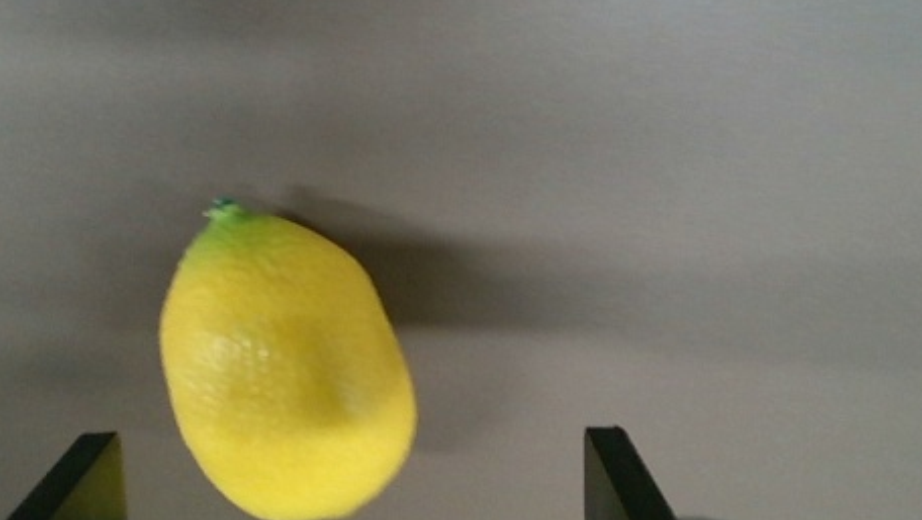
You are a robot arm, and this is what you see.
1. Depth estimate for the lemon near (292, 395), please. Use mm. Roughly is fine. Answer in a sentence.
The lemon near (292, 395) lies at roughly 193 mm from the camera.
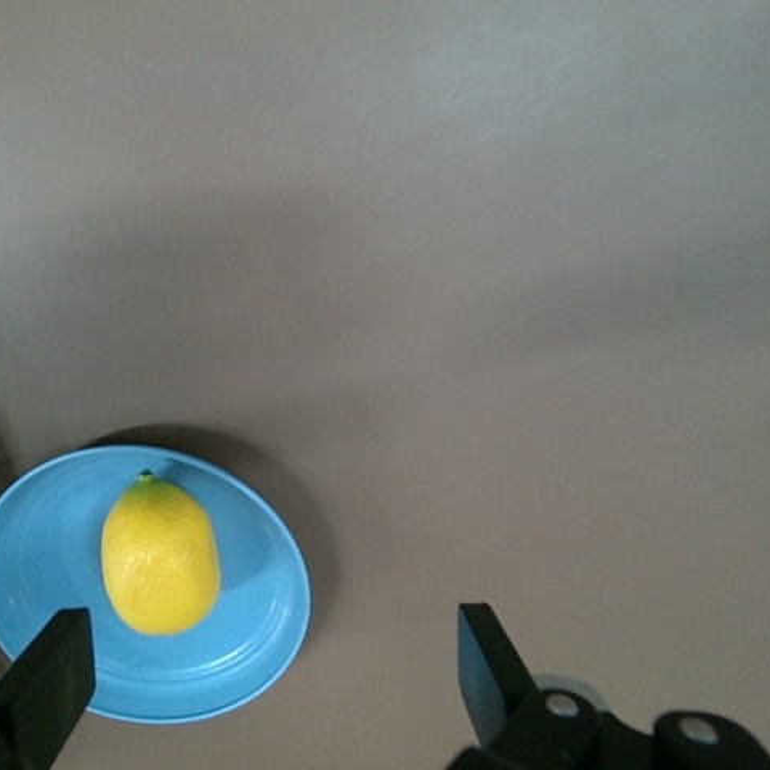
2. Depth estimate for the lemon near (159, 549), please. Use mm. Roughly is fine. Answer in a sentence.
The lemon near (159, 549) lies at roughly 317 mm from the camera.
